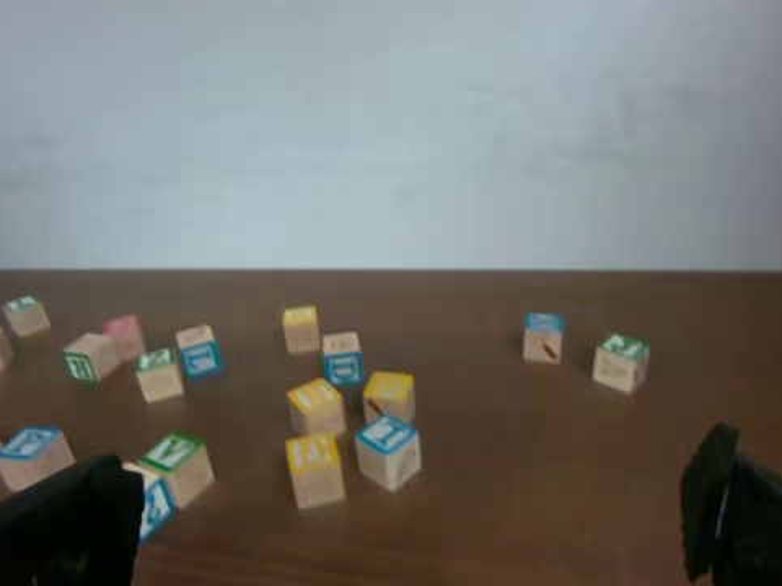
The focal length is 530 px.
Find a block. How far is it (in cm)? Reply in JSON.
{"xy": [386, 440], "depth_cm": 33.2}
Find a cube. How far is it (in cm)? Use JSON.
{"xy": [36, 454], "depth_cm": 34.3}
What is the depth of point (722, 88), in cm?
51.0
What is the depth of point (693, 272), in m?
0.587
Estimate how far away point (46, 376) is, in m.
0.484
